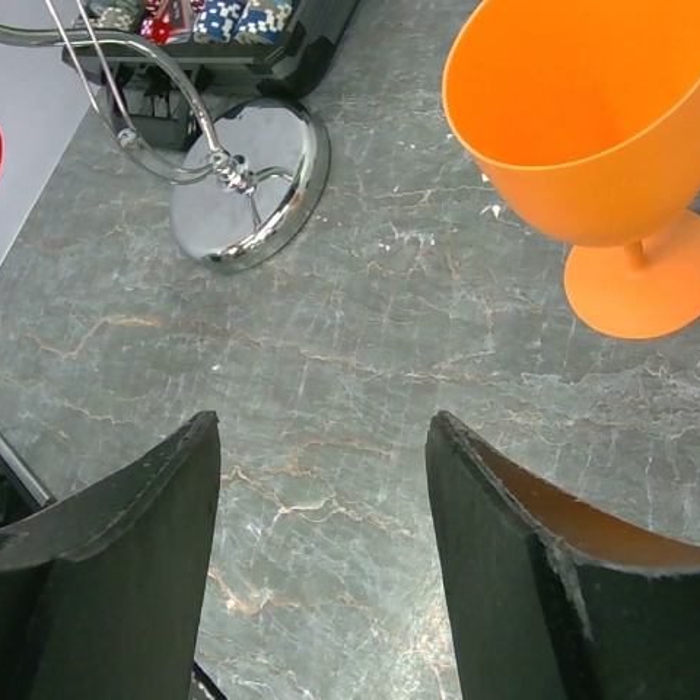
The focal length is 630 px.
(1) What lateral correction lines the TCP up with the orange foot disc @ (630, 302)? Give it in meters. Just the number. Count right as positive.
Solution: 0.15
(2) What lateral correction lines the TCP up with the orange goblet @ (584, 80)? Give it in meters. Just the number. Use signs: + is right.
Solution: 0.10
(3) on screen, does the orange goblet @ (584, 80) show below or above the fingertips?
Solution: above
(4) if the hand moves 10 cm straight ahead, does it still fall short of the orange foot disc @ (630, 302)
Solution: yep
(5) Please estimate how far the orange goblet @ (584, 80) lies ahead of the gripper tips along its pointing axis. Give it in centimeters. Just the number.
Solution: 15
